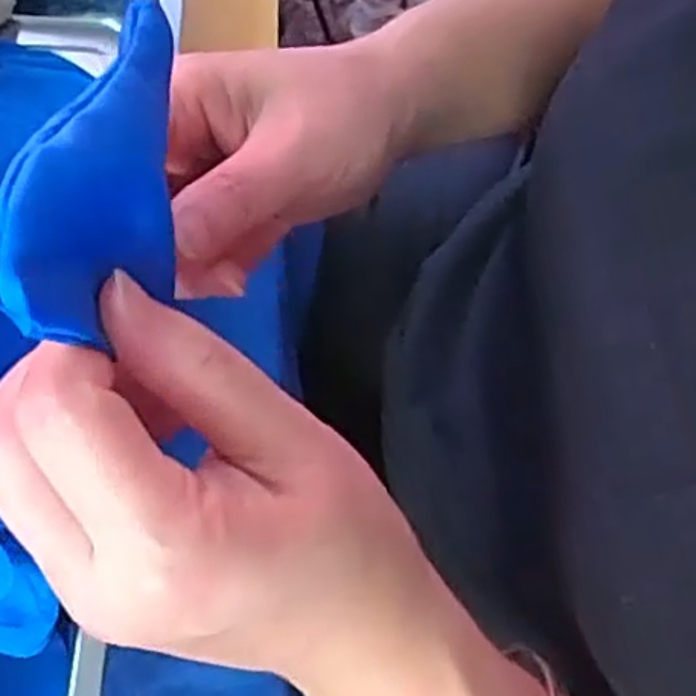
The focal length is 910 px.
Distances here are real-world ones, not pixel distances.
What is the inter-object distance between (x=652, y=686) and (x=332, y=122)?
0.536 ft

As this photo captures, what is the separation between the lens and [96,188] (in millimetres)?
180

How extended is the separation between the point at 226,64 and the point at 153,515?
0.14m

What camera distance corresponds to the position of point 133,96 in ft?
0.63

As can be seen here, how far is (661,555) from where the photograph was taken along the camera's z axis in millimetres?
217

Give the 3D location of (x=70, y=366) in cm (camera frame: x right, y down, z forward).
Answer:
(-5.3, 0.3, 17.0)

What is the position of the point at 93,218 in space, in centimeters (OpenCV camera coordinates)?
(-5.2, -2.6, 18.1)

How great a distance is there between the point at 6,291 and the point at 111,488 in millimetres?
42

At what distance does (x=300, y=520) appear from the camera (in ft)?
0.64

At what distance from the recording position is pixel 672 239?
0.24 meters

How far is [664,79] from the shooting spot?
0.24 meters

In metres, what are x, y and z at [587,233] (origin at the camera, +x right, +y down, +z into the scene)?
(0.067, -0.033, 0.262)

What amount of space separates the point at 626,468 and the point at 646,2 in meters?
0.13

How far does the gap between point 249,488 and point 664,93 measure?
0.498 ft

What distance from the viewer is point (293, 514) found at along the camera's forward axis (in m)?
0.19

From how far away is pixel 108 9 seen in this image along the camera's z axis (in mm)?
419

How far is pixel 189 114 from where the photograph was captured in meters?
0.25

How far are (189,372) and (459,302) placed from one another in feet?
0.63
